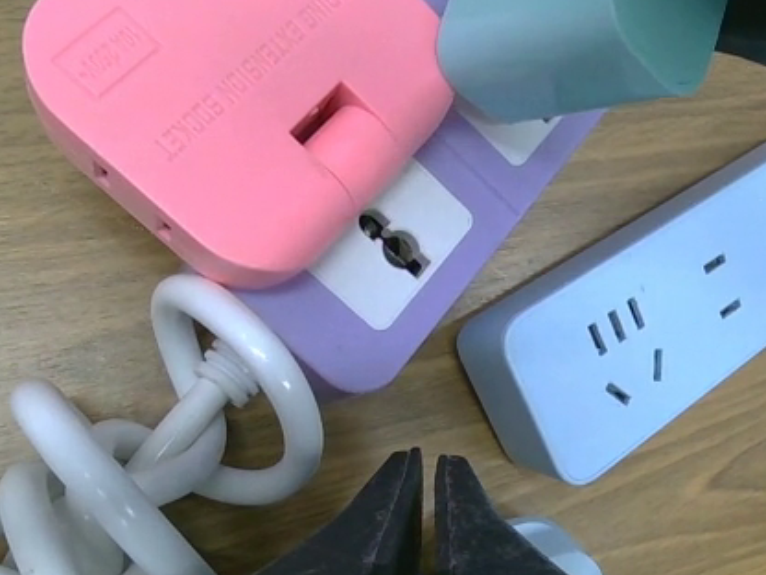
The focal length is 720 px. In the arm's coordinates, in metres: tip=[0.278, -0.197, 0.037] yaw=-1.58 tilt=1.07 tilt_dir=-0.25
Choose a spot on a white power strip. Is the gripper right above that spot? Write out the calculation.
White power strip: pixel (586, 360)
Where the gripper would land: (389, 468)
Gap right in the picture ≈ 0.037 m
Gap up in the picture ≈ 0.023 m
Picture right, in the arm's axes = (cos(yaw), sin(yaw)) = (cos(-1.58), sin(-1.58)) = (-0.009, -1.000)
Picture up, in the arm's axes = (-sin(yaw), cos(yaw)) = (1.000, -0.009)
Move = gap right * picture right + gap up * picture up = 0.037 * (-0.009, -1.000) + 0.023 * (1.000, -0.009) = (0.023, -0.037) m
Target = tip + move = (0.278, -0.197) + (0.023, -0.037) = (0.301, -0.234) m
Length of the move = sqrt(0.023^2 + (-0.037)^2) = 0.044 m
Lined up (within 0.02 m)? 0.044 >= 0.02, so no
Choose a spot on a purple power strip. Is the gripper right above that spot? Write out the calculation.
Purple power strip: pixel (348, 358)
Where the gripper would land: (389, 468)
Gap right in the picture ≈ -0.019 m
Gap up in the picture ≈ 0.020 m
Picture right, in the arm's axes = (cos(yaw), sin(yaw)) = (cos(-1.58), sin(-1.58)) = (-0.009, -1.000)
Picture up, in the arm's axes = (-sin(yaw), cos(yaw)) = (1.000, -0.009)
Move = gap right * picture right + gap up * picture up = -0.019 * (-0.009, -1.000) + 0.020 * (1.000, -0.009) = (0.020, 0.019) m
Target = tip + move = (0.278, -0.197) + (0.020, 0.019) = (0.298, -0.178) m
Length of the move = sqrt(0.020^2 + 0.019^2) = 0.028 m
Lined up (within 0.02 m)? 0.028 >= 0.02, so no
